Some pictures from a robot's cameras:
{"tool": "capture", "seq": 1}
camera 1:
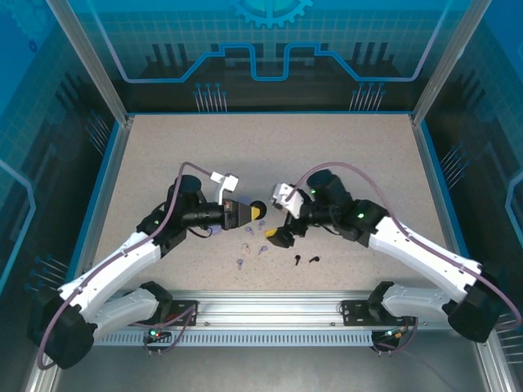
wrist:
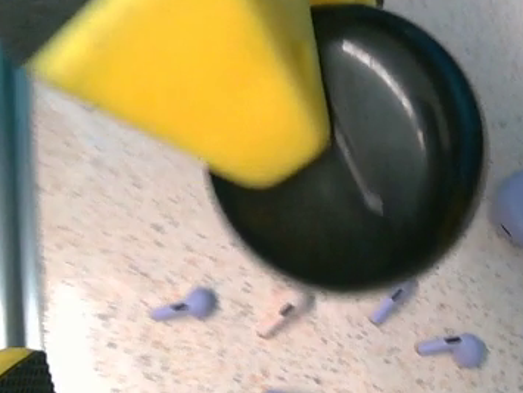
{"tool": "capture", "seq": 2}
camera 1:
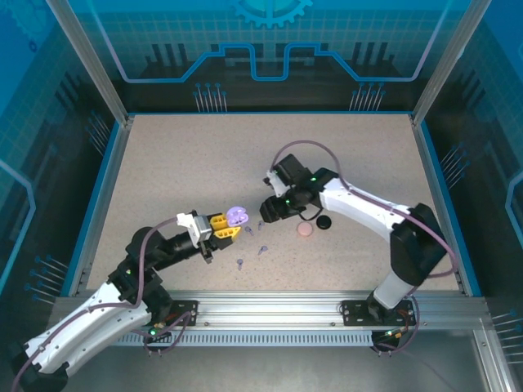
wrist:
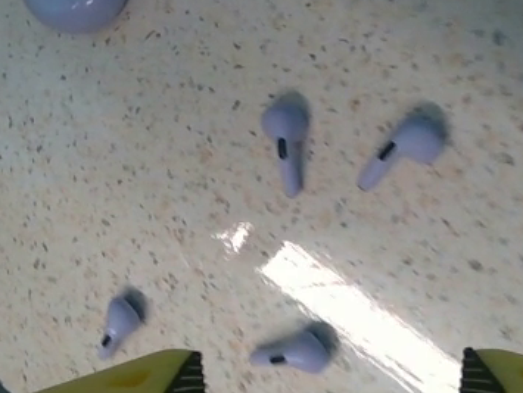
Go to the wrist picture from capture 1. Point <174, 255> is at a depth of 0.343 m.
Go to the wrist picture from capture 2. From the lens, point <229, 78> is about 0.219 m away.
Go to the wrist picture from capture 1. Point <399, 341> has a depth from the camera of 0.306 m.
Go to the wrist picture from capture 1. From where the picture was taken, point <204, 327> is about 0.322 m away.
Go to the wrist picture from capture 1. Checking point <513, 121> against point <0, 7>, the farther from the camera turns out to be point <513, 121>.
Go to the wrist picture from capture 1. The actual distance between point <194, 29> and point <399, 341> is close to 0.267 m.
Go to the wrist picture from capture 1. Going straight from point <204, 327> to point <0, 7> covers 0.259 m.
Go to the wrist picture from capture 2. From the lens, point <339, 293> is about 0.210 m away.
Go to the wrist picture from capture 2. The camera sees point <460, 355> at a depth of 0.193 m.
